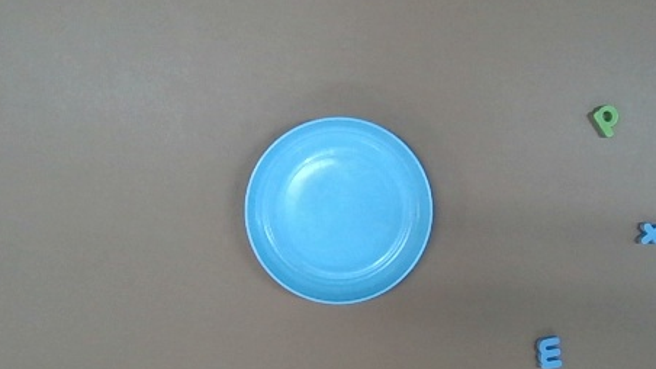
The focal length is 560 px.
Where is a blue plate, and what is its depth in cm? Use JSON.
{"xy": [340, 211], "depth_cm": 61.9}
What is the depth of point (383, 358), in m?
0.647
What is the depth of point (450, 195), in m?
0.625
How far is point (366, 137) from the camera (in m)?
0.603
